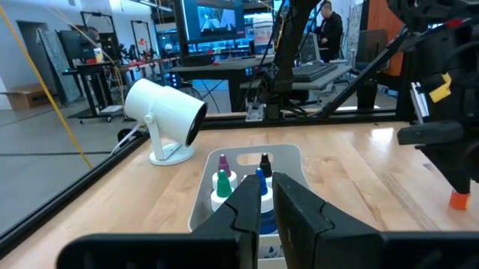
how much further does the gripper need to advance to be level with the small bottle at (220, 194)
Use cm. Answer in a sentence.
Depth-wise, along the approach, the small bottle at (220, 194) lies in front of the fingers by 10.6 cm.
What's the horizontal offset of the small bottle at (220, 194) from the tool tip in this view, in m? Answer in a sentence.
Lining my fingers up with the small bottle at (220, 194) takes a sideways move of 0.031 m left.
